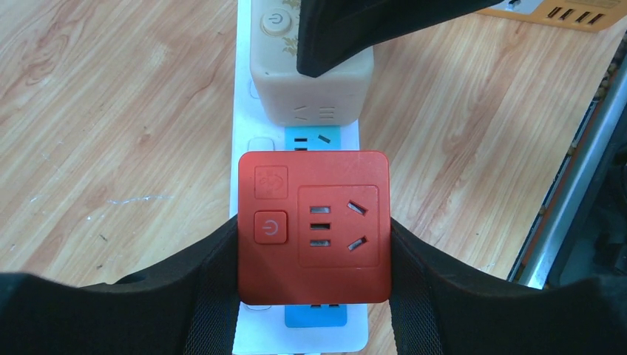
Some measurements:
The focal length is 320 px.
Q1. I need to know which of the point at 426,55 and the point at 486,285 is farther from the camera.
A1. the point at 426,55

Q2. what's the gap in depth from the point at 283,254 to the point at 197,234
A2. 0.091 meters

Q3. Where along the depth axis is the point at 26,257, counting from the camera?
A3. 0.206 meters

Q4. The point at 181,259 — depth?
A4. 0.091 meters

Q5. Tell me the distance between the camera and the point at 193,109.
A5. 0.229 meters

